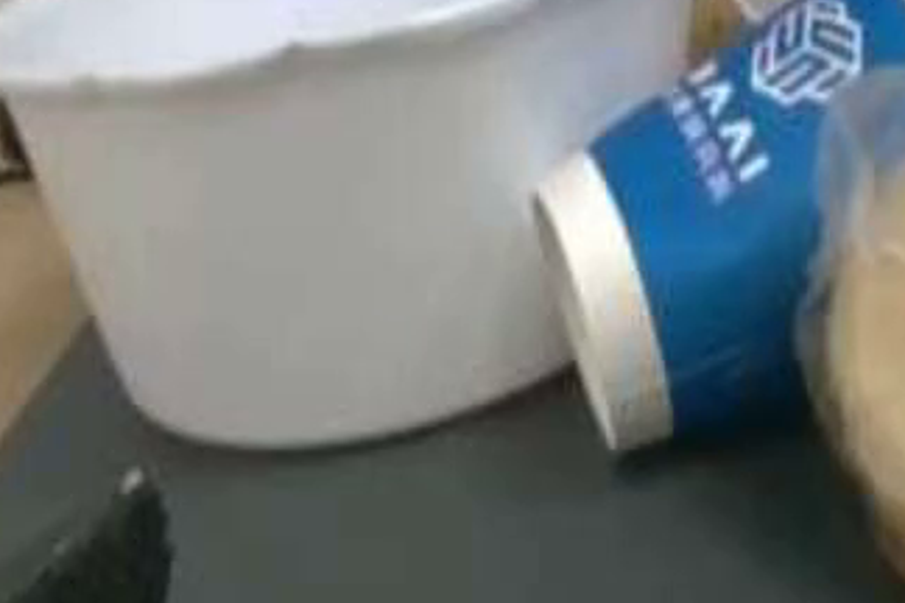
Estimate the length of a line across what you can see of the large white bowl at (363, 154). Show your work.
Real size ~ 17.9 cm
Edges: (64, 244), (685, 58)
Apparent size = sqrt((685 - 64)**2 + (244 - 58)**2) = 648 px
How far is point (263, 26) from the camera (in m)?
0.514
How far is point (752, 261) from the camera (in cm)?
32.4
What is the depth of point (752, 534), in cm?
31.6
